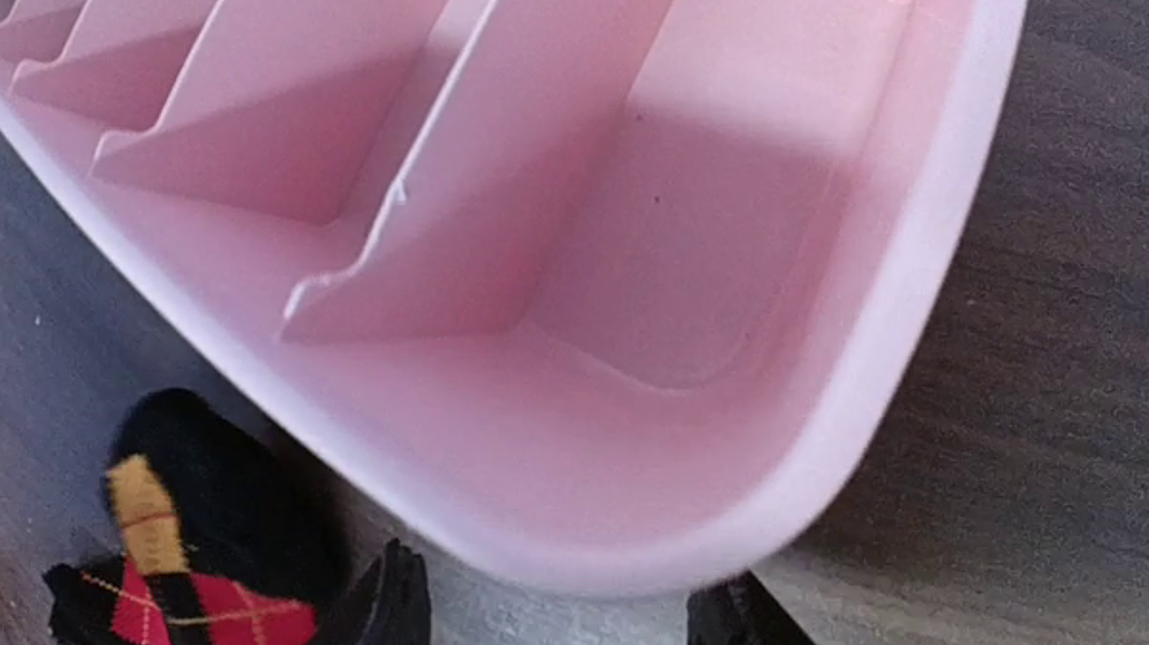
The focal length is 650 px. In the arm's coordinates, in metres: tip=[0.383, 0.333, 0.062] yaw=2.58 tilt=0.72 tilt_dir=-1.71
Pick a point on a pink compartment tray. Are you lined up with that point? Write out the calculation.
Pink compartment tray: pixel (533, 123)
Where the gripper would land, going straight down: (626, 518)
Gap right in the picture ≈ -0.005 m
Gap up in the picture ≈ 0.077 m
Picture right, in the arm's axes = (cos(yaw), sin(yaw)) = (cos(2.58), sin(2.58)) = (-0.846, 0.533)
Picture up, in the arm's axes = (-sin(yaw), cos(yaw)) = (-0.533, -0.846)
Move = gap right × picture right + gap up × picture up = -0.005 × (-0.846, 0.533) + 0.077 × (-0.533, -0.846) = (-0.037, -0.068) m
Goal = tip + move = (0.383, 0.333) + (-0.037, -0.068) = (0.346, 0.265) m
Distance to move = √((-0.037)² + (-0.068)²) = 0.077 m
Lined up (within 0.02 m)? 0.077 ≥ 0.02, so no
